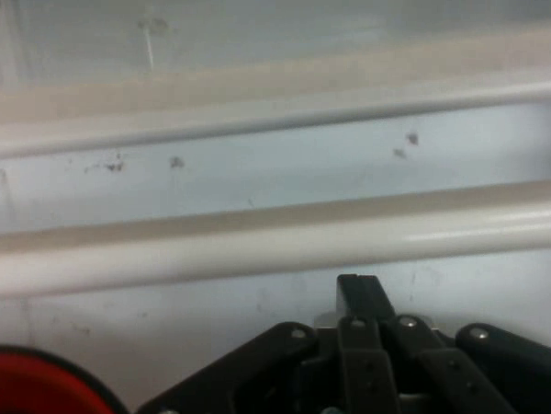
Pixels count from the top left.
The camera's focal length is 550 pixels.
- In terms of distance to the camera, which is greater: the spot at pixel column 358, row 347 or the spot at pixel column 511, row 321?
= spot at pixel column 511, row 321
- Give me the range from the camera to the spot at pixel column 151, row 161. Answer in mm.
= 304
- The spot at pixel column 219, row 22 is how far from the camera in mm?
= 327
